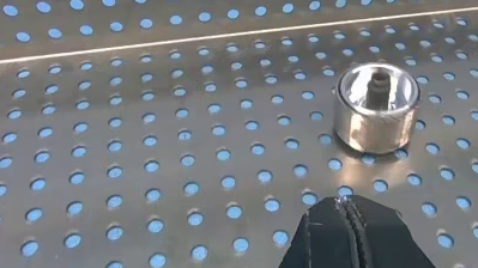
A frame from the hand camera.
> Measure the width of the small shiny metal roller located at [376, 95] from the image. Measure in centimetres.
Best guess: 3.4 centimetres.
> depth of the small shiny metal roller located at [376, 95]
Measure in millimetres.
The camera is 204 millimetres from the small shiny metal roller located at [376, 95].
